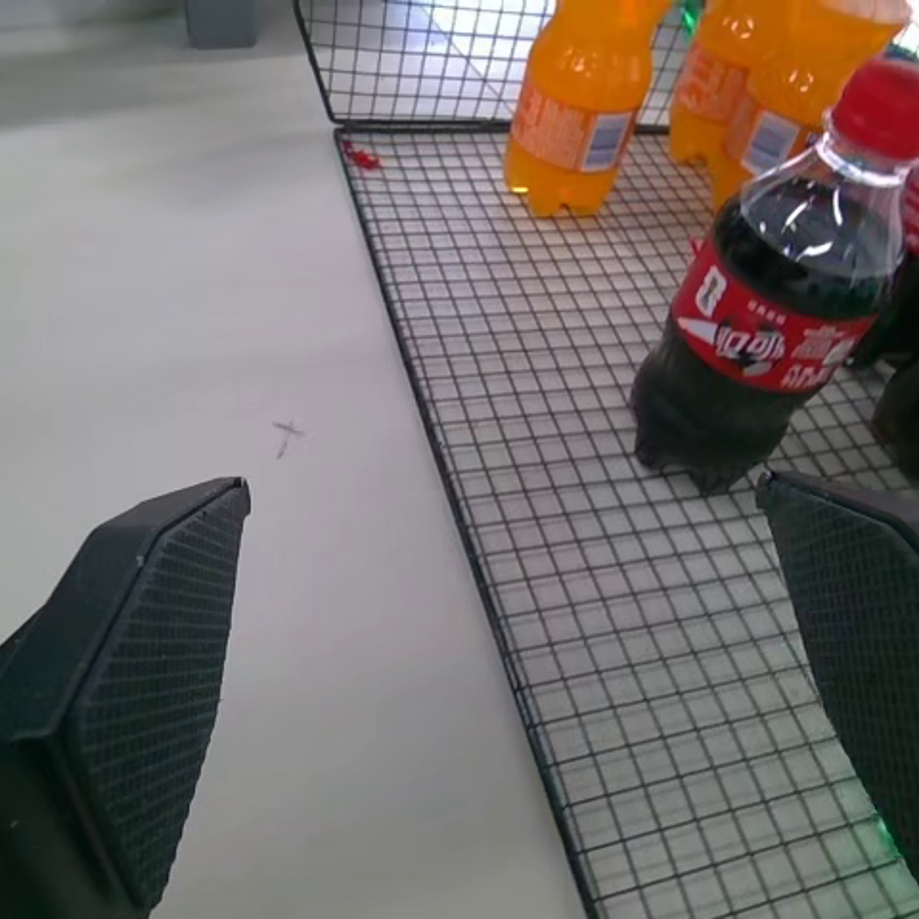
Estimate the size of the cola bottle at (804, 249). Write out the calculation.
Physical size ≈ 14.8 cm
Endpoints: (690, 472), (901, 62)
Apparent size = √((901 - 690)² + (472 - 62)²) = 461 px
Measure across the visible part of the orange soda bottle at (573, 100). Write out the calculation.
Physical size ≈ 5.7 cm
Endpoints: (522, 88), (636, 116)
Apparent size = √((636 - 522)² + (116 - 88)²) = 117 px
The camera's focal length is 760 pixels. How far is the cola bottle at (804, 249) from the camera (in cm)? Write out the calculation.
Distance = focal length · physical size / apparent size = 760 · 14.8 / 461 = 24.4 cm
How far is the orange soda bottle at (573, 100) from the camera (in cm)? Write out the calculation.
Distance = focal length · physical size / apparent size = 760 · 5.7 / 117 = 37.0 cm
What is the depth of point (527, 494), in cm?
28.8
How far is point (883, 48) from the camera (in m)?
0.357
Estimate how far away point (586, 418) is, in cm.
31.9
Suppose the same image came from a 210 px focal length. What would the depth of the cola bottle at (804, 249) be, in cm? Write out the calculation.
Distance = focal length · physical size / apparent size = 210 · 14.8 / 461 = 6.7 cm
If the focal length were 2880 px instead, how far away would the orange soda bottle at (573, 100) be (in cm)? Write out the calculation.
Distance = focal length · physical size / apparent size = 2880 · 5.7 / 117 = 140.3 cm
